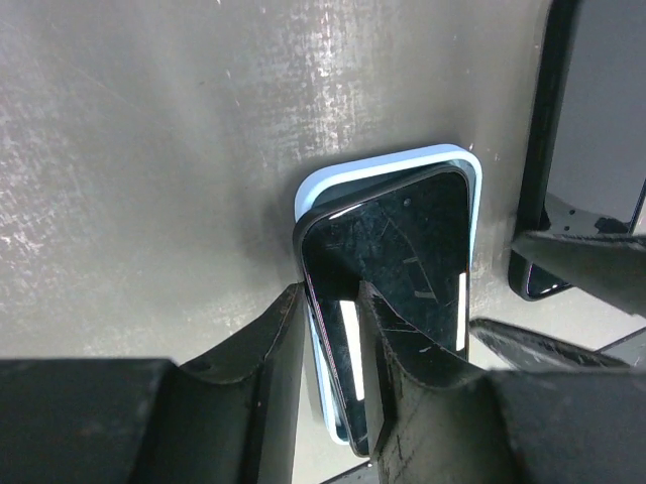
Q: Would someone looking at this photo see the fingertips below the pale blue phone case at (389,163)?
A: yes
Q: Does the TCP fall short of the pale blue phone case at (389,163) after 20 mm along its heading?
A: yes
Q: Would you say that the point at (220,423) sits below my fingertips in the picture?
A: yes
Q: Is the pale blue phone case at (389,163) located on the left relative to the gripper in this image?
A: no
